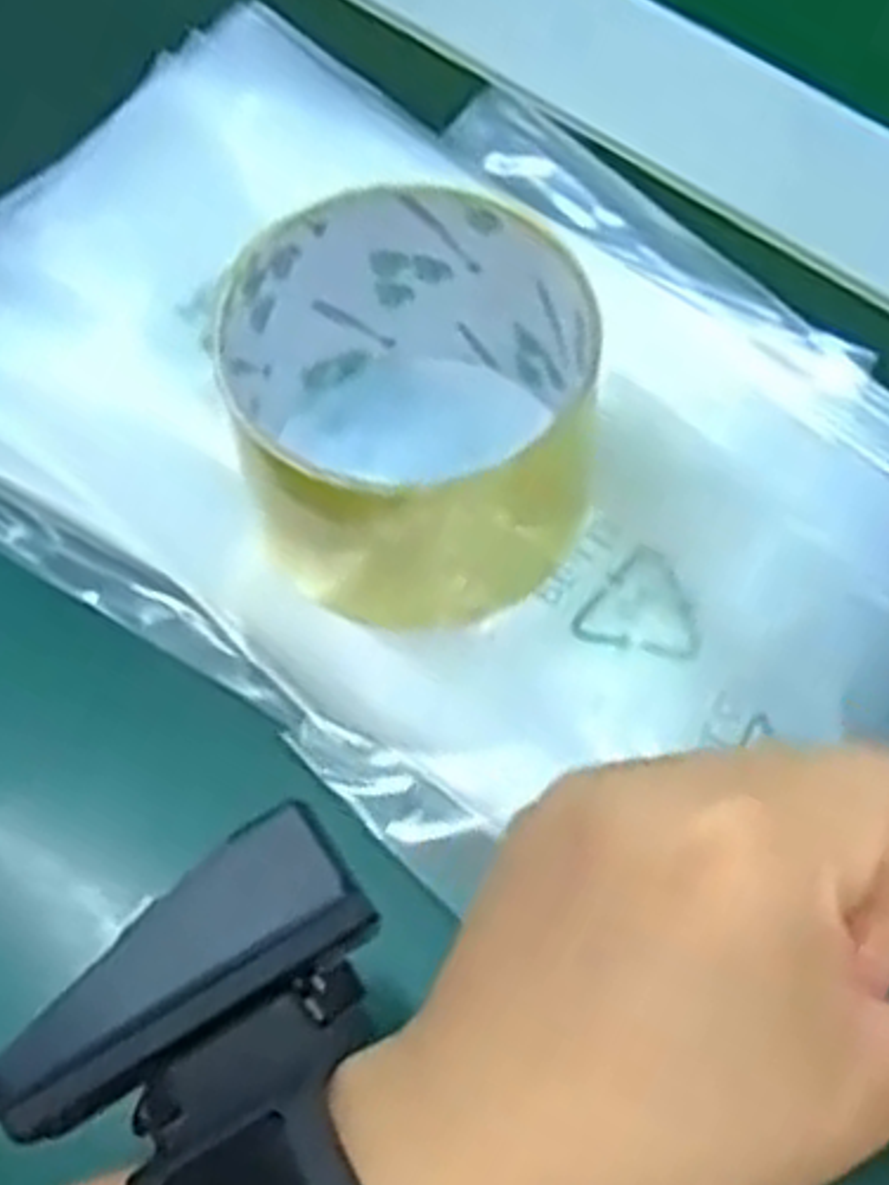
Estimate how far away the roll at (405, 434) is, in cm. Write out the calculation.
Edge pixels: (405, 184), (405, 632)
Physical span ≈ 10.2 cm
Span in pixels = 632 - 184 = 448 px
Focal length ≈ 1580 px
Distance = focal length * physical span / span in pixels = 1580 * 10.2 / 448 = 36.0 cm
